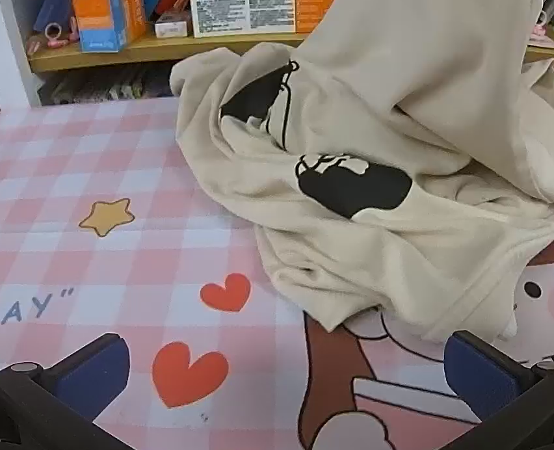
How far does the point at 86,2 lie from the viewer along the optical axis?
366 mm

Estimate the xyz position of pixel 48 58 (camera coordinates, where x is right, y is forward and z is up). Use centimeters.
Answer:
(-21.6, 40.5, 15.6)

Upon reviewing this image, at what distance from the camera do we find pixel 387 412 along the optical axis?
185 mm

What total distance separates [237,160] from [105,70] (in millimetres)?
290

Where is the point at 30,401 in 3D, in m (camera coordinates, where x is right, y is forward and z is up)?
(-0.046, 0.078, -0.033)

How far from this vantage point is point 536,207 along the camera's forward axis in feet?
0.725

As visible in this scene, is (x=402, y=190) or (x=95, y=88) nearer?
(x=402, y=190)

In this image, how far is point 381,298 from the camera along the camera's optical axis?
0.662 feet

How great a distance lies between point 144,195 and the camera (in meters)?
0.299

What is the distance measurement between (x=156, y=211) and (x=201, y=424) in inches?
5.55

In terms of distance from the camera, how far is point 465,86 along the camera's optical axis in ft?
0.588

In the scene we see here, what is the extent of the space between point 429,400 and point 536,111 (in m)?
0.169

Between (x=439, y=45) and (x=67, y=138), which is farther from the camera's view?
(x=67, y=138)

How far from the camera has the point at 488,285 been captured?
0.180 m

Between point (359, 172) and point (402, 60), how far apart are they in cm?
5.6

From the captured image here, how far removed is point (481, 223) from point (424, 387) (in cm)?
7.6

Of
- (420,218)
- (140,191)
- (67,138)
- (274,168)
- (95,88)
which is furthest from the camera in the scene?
(95,88)

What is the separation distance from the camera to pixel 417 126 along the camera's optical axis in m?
0.204

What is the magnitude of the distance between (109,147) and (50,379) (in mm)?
275

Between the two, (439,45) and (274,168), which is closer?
(439,45)

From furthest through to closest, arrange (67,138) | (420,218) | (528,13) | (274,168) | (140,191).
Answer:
1. (67,138)
2. (140,191)
3. (274,168)
4. (420,218)
5. (528,13)

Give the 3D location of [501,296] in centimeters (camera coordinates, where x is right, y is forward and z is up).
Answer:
(9.0, 18.1, -2.9)

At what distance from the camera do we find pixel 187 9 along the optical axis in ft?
1.370
